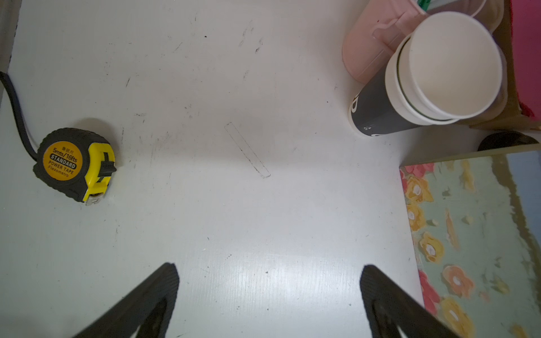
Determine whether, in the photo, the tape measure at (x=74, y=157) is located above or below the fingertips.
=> In the photo, the tape measure at (x=74, y=157) is above the fingertips.
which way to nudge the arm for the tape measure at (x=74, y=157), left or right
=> For the tape measure at (x=74, y=157), it's left.
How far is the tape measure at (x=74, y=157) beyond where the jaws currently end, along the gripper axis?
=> Around 13.4 centimetres forward.
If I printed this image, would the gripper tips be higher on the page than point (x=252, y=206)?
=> No.
